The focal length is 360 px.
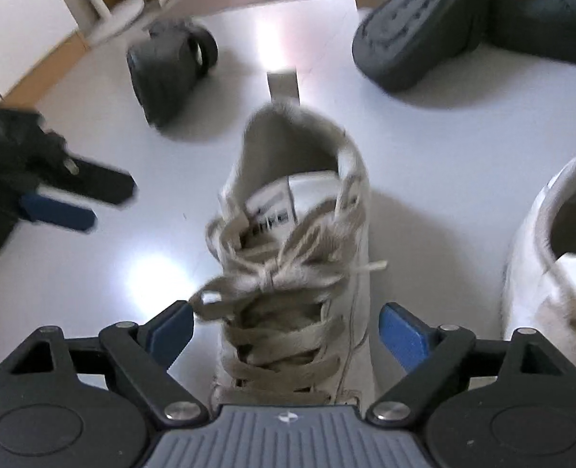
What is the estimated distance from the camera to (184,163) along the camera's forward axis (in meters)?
0.39

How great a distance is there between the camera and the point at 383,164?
0.31 metres

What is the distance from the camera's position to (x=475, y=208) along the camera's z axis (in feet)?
0.85

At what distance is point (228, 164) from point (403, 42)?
224 mm

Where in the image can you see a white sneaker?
[293, 234]

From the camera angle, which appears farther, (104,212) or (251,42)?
(251,42)

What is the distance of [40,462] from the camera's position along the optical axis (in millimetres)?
36

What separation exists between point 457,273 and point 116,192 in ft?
0.75

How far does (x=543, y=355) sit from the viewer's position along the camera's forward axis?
67 mm

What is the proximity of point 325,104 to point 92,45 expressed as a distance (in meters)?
1.00

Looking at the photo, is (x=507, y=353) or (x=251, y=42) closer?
(x=507, y=353)

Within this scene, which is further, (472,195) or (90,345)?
(472,195)

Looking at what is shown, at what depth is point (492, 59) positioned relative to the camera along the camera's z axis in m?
0.36

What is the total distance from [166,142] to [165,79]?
0.09 metres

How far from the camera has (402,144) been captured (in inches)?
12.59

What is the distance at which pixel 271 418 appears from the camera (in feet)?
0.18

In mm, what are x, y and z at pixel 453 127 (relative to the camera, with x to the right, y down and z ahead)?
(165, -106, 315)

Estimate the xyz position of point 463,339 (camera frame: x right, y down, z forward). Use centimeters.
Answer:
(4.6, 2.8, 8.2)
